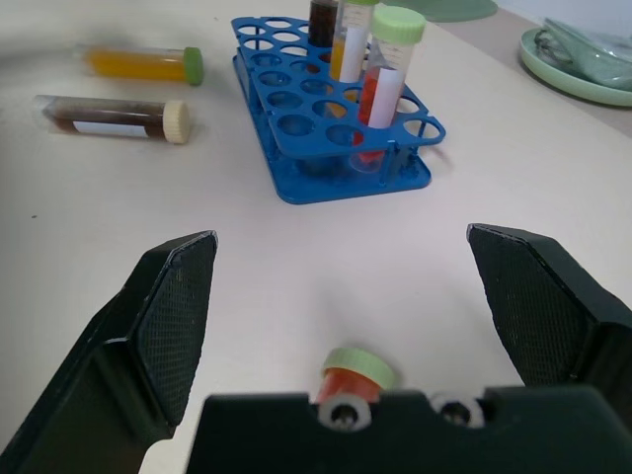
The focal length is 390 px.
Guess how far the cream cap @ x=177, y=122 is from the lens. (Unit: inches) 11.6 in
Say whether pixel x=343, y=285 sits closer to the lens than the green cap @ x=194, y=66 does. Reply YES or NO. YES
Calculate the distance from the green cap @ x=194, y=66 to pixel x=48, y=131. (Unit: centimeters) 13.7 cm
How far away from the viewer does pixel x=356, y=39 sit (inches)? 11.6 in
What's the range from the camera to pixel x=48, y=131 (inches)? 12.2 in
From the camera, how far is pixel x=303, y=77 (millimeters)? 319 mm
